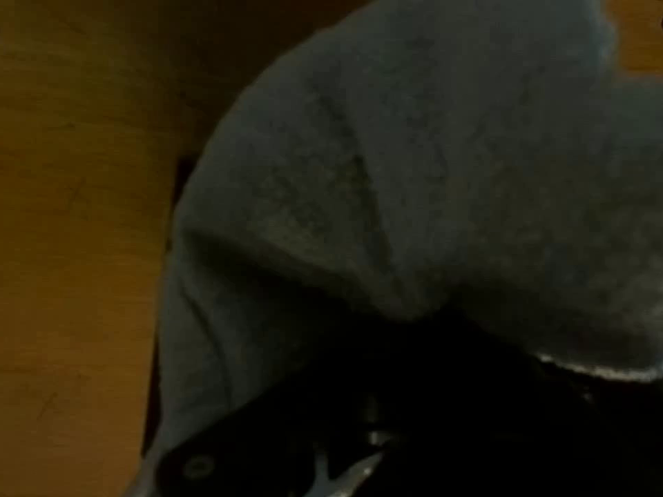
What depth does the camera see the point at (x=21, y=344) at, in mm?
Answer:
253 millimetres
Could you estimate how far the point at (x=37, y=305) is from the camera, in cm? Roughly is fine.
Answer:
25 centimetres
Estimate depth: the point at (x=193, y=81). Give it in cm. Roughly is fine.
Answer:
24 centimetres
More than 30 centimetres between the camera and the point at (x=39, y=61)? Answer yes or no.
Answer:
no
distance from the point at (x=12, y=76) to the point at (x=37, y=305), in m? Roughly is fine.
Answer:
0.11 metres
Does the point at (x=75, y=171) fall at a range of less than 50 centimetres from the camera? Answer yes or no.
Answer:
yes
